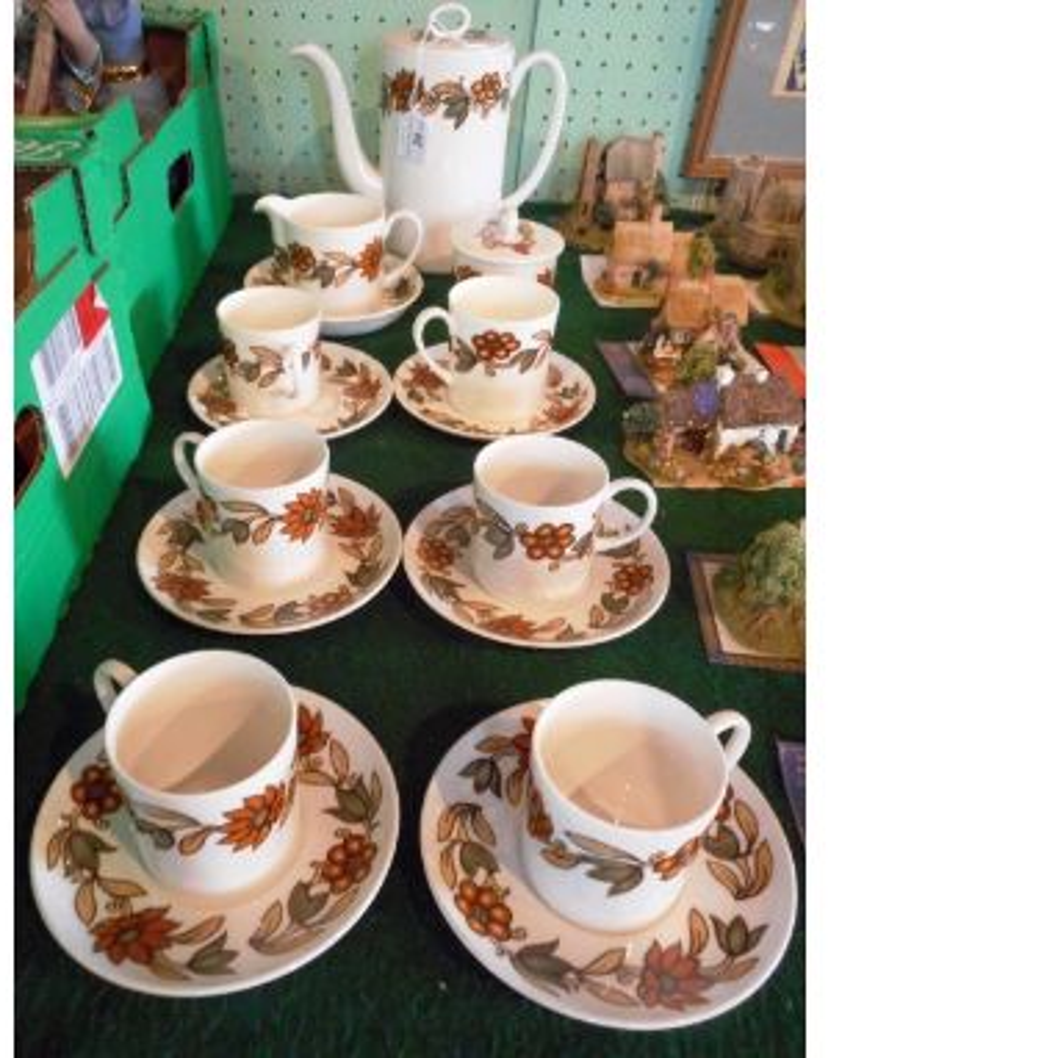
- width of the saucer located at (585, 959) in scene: 11.8 centimeters
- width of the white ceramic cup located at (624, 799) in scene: 5.9 centimeters
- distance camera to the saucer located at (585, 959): 35.3 centimeters
